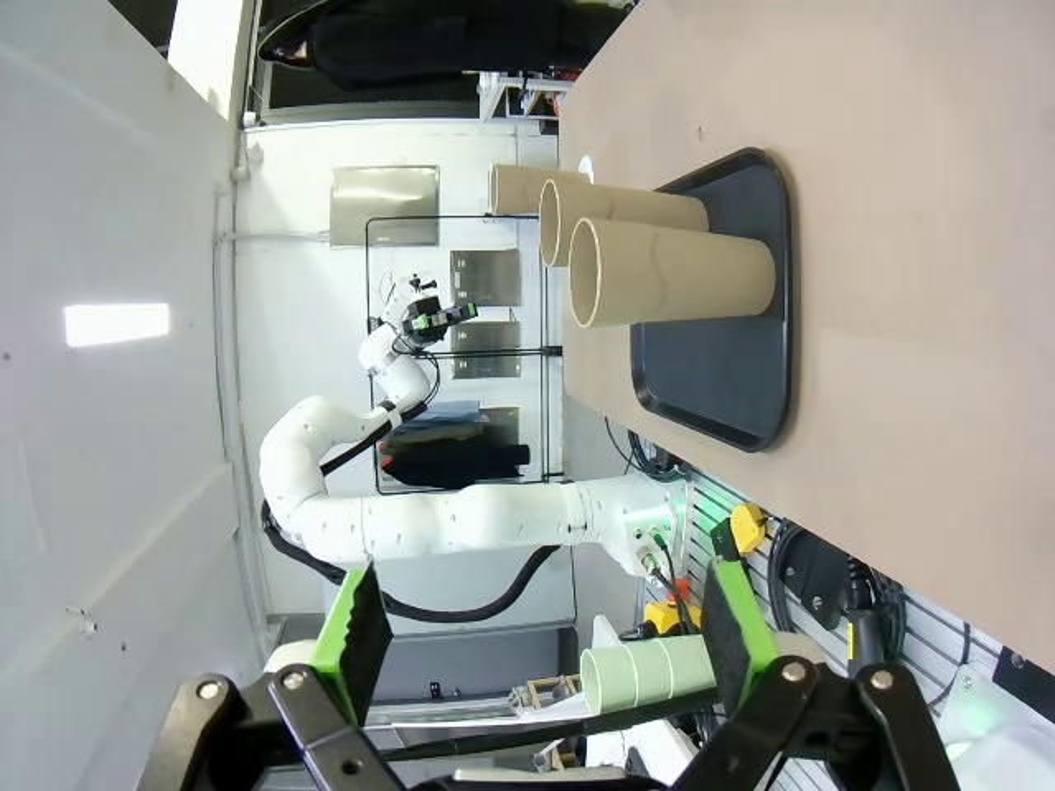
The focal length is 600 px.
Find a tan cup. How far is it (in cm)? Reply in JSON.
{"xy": [635, 272], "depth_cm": 42.4}
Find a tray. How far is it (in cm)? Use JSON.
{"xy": [712, 374], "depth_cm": 57.7}
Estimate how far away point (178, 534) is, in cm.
292.4
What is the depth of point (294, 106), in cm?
397.1
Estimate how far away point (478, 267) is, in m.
4.18
